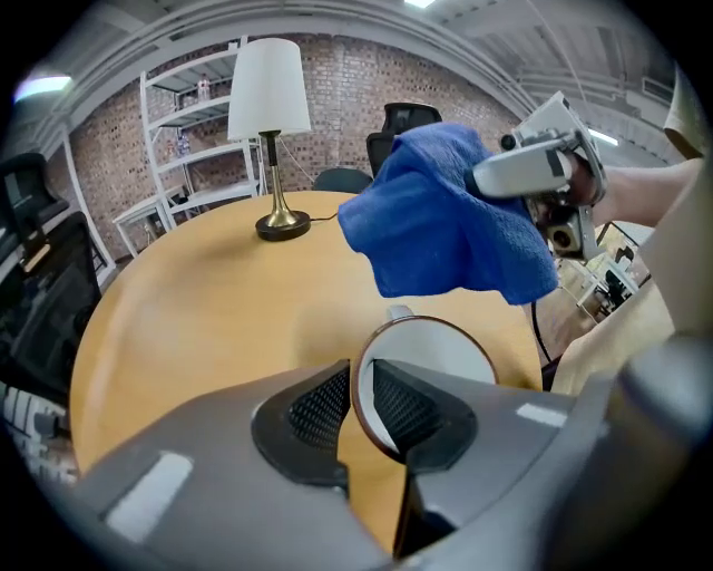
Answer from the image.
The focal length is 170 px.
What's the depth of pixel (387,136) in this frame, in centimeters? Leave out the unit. 70.6
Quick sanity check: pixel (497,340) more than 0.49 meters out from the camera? No
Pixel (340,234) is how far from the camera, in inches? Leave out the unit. 14.7
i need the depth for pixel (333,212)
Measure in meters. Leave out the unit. 0.475
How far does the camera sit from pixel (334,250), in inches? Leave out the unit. 12.8
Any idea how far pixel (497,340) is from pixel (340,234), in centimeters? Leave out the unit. 35.6
